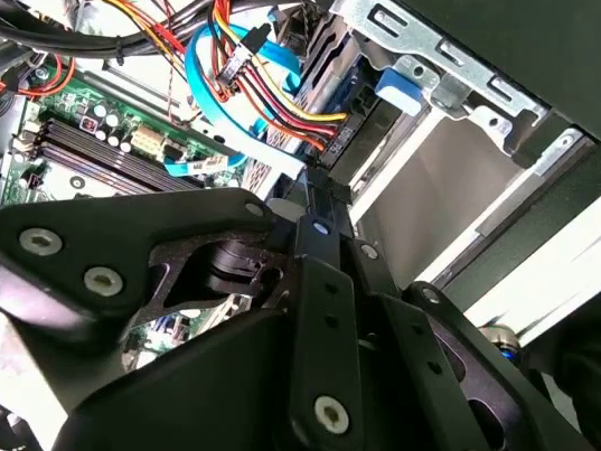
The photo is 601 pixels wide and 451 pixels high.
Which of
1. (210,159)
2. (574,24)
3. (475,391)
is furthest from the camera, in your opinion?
(210,159)

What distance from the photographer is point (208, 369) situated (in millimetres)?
71

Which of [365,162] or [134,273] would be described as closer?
[134,273]

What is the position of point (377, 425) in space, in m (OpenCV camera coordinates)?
(0.013, 0.035, 0.076)

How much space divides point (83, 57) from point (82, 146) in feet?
0.316

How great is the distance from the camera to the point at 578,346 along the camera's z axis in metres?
0.520

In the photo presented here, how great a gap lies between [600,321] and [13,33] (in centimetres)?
57.2

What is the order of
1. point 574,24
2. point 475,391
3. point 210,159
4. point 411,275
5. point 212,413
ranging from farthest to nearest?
point 210,159 → point 411,275 → point 574,24 → point 475,391 → point 212,413

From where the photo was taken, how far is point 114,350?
0.072 meters

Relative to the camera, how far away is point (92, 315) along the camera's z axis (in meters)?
0.065

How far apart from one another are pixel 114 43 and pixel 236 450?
0.243 metres

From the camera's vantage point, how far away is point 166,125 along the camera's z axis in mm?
318

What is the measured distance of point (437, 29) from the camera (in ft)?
0.454

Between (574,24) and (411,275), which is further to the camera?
(411,275)

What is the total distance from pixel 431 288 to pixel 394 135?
75mm

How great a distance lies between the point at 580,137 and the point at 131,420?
0.562ft

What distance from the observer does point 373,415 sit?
78mm

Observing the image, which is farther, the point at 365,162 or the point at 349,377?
the point at 365,162

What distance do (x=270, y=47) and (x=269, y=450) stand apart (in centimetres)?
17.8

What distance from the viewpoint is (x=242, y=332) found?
0.081 m

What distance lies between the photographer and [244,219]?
0.105 m

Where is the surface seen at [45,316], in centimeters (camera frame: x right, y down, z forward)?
(-3.9, 1.4, 6.6)

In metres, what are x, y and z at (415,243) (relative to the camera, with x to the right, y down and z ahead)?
(0.066, 0.010, 0.254)
